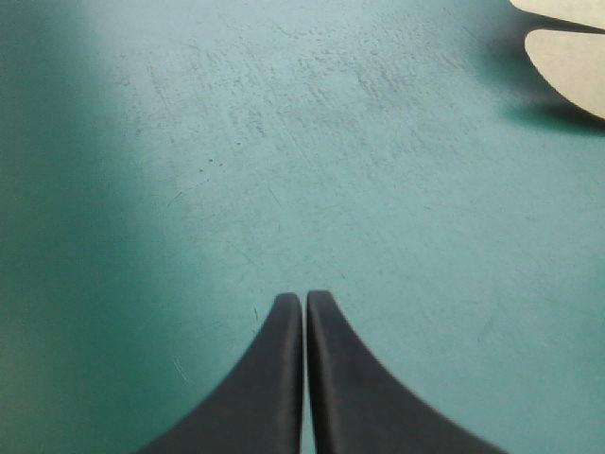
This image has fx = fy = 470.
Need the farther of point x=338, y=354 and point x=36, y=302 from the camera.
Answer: Point x=36, y=302.
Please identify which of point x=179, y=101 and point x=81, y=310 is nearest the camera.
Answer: Point x=81, y=310.
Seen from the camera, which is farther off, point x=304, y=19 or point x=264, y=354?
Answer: Point x=304, y=19.
